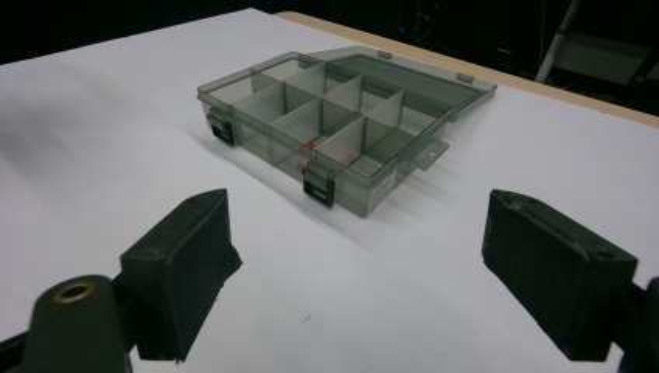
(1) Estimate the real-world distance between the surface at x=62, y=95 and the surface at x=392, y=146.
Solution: about 0.376 m
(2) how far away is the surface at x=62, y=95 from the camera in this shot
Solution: about 0.381 m
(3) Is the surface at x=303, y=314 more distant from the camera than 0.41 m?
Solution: no
